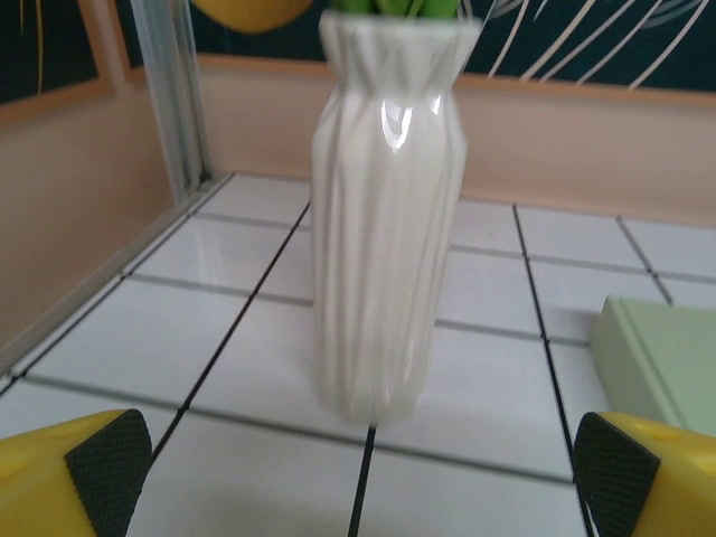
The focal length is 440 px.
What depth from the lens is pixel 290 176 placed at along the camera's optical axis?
514 millimetres

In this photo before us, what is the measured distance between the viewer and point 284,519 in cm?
18.7

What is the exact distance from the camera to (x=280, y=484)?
200 mm

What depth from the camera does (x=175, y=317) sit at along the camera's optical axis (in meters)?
0.292

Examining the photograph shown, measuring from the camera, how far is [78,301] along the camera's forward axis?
300 mm

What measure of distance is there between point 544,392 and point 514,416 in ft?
0.093

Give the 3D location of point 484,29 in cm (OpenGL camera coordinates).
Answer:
(11.9, 22.3, -40.5)

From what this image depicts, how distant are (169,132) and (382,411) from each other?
397mm

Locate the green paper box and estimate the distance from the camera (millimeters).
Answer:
(660, 352), 221 millimeters

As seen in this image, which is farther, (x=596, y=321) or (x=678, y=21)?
(x=678, y=21)

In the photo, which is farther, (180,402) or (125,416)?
(180,402)

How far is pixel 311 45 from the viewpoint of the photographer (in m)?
0.442

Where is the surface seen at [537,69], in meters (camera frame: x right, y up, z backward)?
(0.171, 0.189, -0.413)

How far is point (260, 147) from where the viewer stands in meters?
0.507

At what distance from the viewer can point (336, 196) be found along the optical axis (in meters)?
0.158

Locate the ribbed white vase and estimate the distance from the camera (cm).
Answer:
(387,224), 15.8 cm

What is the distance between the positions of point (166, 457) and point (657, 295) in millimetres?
346

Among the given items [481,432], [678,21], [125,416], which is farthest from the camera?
[678,21]

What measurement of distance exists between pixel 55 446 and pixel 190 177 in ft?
1.589
